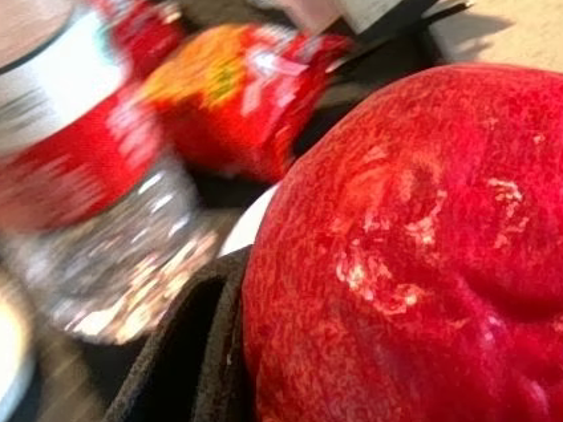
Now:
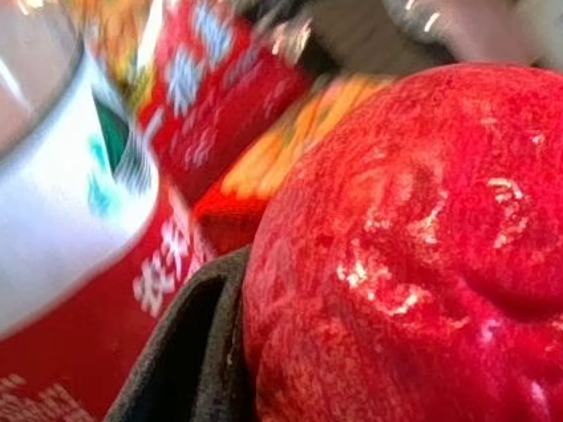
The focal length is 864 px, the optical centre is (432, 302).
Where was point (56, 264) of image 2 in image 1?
[68, 108]
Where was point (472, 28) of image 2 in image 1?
out of view
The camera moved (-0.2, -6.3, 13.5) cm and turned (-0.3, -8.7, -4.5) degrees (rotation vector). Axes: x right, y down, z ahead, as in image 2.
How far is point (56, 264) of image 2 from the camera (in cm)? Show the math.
Same point in image 1: (68, 108)
Lens distortion: small
With the camera's turn undone = (68, 108) rotated by (0.3, 8.7, 4.5) degrees = (229, 91)
Parallax in x = 229 - 56 = 173 px
Pixels from centre = 229 - 432 = -203 px
Depth = (focal length * move right - pixels from centre * move ahead) / parallax = (864 * (-0.2) - (-203) * 13.5) / 173 = (-172.8 - (-2740.5)) / 173 = 2567.7 / 173 = 14.8 cm
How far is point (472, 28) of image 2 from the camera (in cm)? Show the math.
Same point in image 1: out of view, so can't triangulate
Depth: about 27.9 cm
